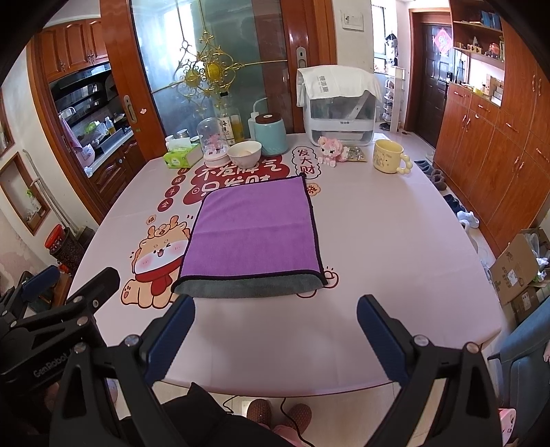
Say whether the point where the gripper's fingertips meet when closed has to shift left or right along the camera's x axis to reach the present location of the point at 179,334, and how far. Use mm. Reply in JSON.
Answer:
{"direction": "left", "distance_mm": 50}

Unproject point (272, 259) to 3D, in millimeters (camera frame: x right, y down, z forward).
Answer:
(-6, 45, 406)

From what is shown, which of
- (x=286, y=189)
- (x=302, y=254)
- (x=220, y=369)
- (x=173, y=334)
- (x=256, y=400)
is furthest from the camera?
(x=256, y=400)

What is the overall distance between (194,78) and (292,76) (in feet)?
1.336

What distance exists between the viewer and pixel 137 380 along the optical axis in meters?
0.047

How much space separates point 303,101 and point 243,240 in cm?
48.7

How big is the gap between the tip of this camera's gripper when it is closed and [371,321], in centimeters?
6.0

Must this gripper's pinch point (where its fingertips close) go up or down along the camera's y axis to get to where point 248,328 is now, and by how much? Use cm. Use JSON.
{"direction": "down", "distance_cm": 11.6}

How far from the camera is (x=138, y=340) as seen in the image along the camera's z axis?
2.64 inches

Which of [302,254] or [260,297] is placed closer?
[260,297]

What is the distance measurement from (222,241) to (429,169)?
90.94 inches

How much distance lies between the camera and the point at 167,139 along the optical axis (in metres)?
0.745

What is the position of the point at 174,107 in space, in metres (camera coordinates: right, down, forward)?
(-0.450, -0.575, 0.724)

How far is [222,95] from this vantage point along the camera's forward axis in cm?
63.6

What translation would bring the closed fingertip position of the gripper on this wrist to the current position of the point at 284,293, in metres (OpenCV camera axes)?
(0.014, 0.063, 0.228)

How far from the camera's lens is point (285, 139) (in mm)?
664

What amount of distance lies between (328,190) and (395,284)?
0.981 ft

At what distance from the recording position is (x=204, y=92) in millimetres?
694

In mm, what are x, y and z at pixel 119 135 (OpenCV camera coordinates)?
(-1424, -922, 1352)

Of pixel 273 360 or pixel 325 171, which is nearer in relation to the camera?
pixel 273 360

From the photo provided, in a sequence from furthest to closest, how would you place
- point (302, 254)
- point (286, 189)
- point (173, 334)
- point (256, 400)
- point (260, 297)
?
point (256, 400) → point (286, 189) → point (302, 254) → point (260, 297) → point (173, 334)

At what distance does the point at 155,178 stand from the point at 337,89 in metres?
0.734

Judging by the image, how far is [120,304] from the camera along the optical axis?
36.6 centimetres

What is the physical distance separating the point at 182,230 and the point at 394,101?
3182mm

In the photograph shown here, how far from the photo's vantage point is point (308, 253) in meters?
0.408

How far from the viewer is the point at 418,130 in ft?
7.861
